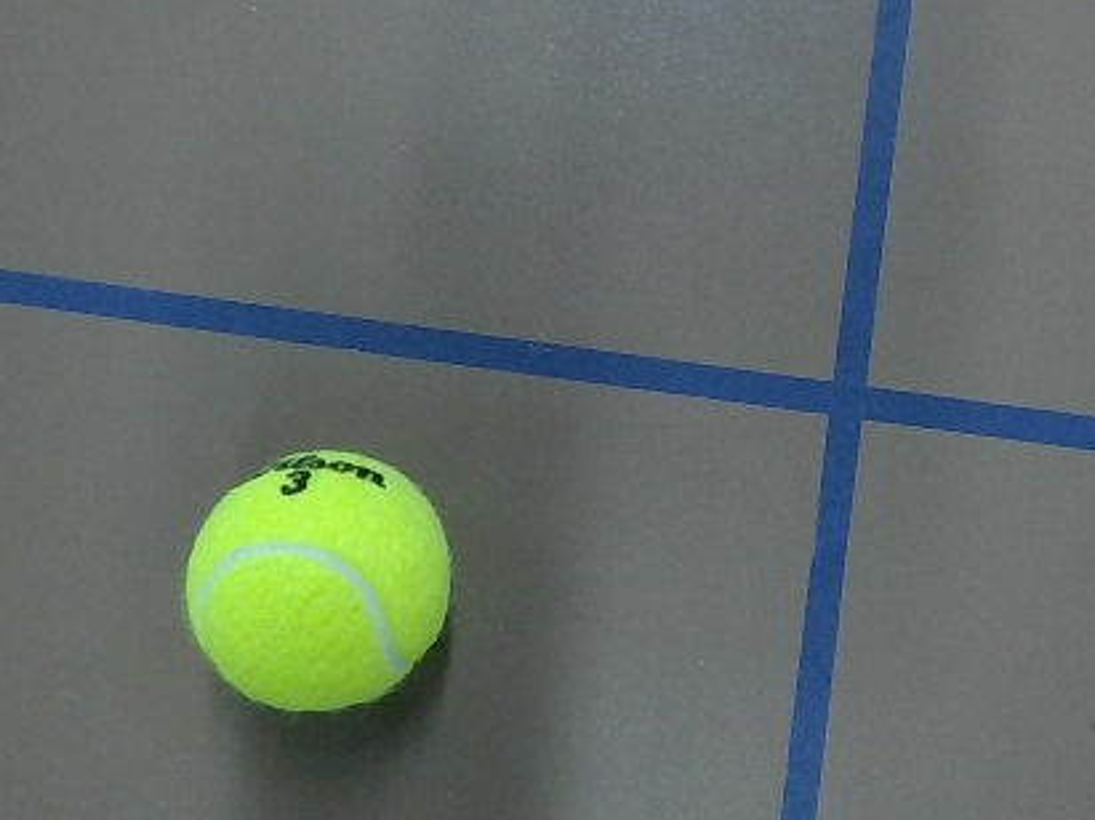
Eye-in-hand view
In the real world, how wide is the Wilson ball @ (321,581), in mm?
roughly 68mm
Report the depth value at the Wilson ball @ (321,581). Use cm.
roughly 30.3cm
